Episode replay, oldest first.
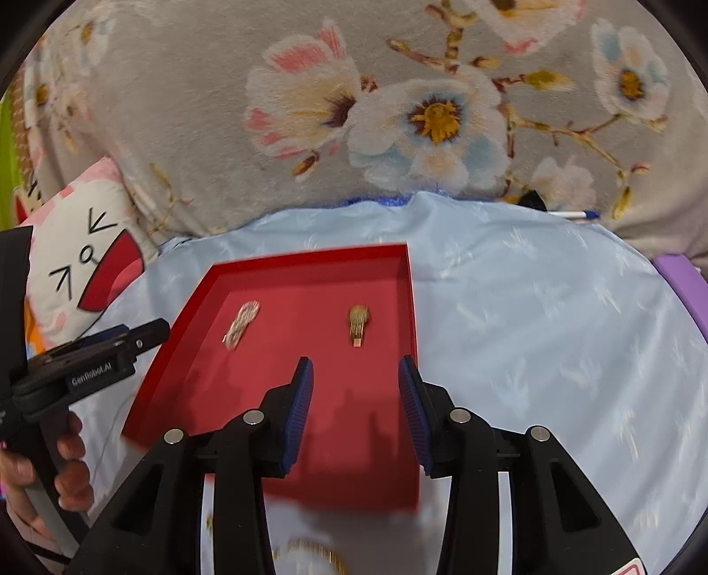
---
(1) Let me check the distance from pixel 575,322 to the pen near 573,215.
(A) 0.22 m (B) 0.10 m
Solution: A
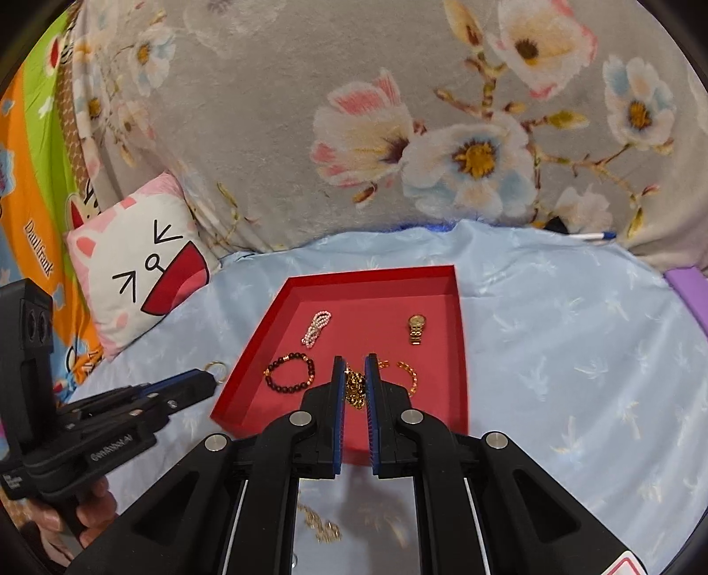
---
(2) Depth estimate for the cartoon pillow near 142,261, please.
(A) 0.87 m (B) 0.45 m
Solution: B
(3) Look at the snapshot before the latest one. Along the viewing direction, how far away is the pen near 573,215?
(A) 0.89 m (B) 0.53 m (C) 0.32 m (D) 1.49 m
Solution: C
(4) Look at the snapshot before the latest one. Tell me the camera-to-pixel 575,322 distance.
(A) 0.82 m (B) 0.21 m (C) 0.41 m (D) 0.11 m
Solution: B
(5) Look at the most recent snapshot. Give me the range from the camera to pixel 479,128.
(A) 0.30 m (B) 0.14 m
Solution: A
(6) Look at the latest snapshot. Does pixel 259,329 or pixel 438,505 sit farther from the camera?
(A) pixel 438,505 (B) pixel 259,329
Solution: B
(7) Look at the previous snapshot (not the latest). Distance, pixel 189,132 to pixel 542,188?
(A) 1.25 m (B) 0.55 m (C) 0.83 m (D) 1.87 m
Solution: B
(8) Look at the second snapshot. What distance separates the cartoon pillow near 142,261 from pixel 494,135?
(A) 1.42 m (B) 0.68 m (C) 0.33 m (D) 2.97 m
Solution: B
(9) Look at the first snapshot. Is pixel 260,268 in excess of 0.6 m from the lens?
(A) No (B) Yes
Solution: A
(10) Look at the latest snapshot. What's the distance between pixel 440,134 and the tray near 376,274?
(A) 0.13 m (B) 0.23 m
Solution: B
